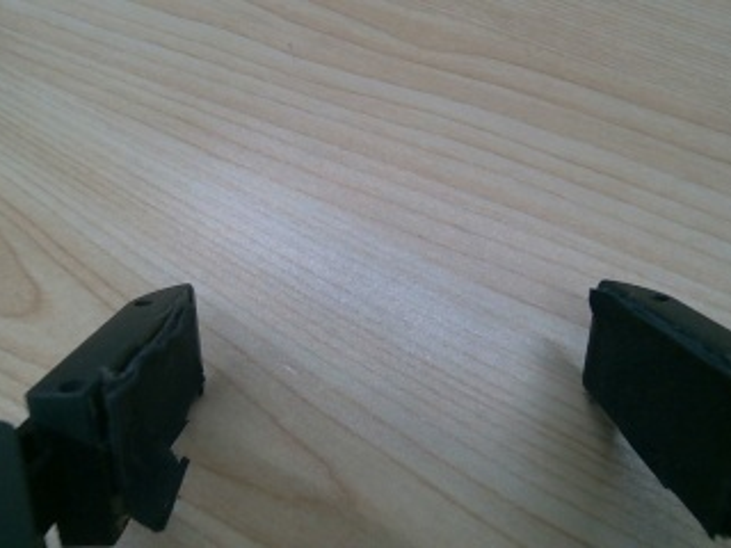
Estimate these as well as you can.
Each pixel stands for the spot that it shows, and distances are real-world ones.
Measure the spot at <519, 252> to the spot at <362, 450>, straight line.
2.4 in.
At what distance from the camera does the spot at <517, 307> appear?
4.5 in.
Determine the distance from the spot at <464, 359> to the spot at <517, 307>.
0.7 in.
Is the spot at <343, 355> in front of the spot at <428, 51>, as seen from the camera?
Yes.
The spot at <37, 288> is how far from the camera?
4.5 in.
